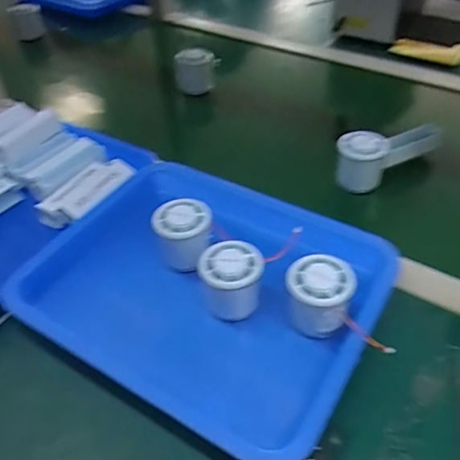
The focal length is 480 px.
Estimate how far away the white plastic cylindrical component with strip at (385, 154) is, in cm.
62.0
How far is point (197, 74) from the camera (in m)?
0.780
